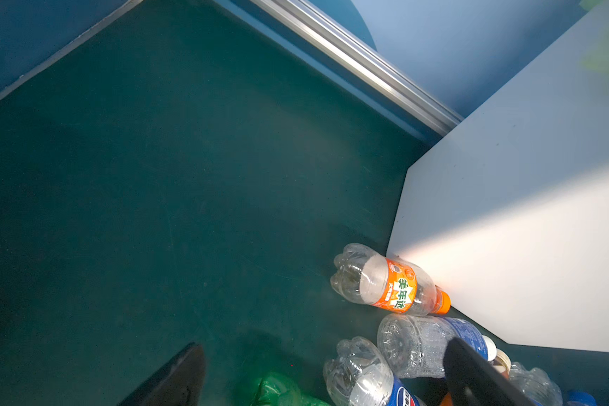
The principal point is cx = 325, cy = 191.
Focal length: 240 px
**Write the position of the orange-label bottle relative to the camera as x, y, z, in centimeters, using the axes x right, y down, z forward.**
(7.9, 9.6, 25.9)

**Find the displacement vector from the gripper fingertips to the blue label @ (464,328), in centimeters, with components along the camera axes, x right, y down, z forward.**
(16.3, 8.0, 17.8)

